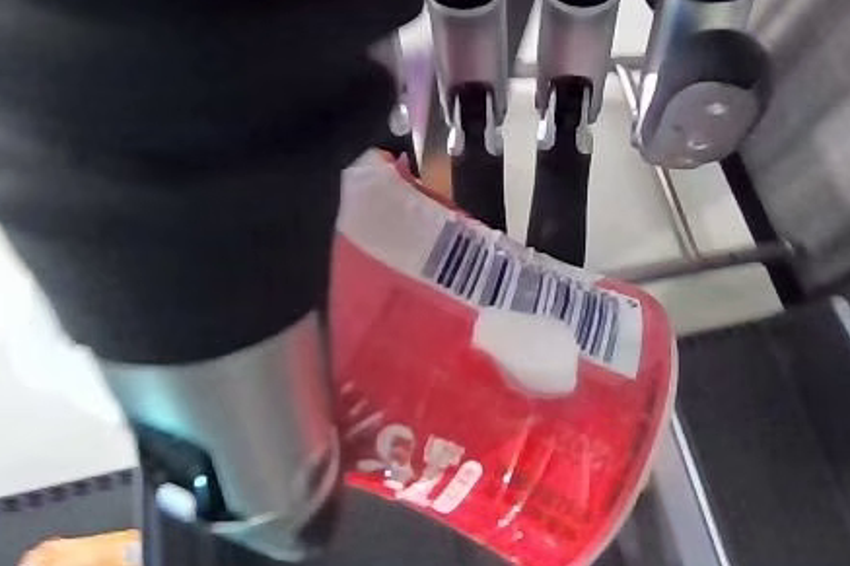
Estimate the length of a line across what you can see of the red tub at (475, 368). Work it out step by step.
Real span ~ 5.0 cm
Edge pixels: (407, 506), (533, 254)
Span in the image = sqrt((533 - 407)**2 + (506 - 254)**2) = 282 px
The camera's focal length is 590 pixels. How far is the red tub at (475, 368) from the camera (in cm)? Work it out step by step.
Distance from the camera = focal length * real span / span in the image = 590 * 5.0 / 282 = 10.5 cm
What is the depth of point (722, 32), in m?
0.11
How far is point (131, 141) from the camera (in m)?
0.05
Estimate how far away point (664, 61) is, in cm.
11.4
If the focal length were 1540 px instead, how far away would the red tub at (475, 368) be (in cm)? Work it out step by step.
Distance from the camera = focal length * real span / span in the image = 1540 * 5.0 / 282 = 27.3 cm
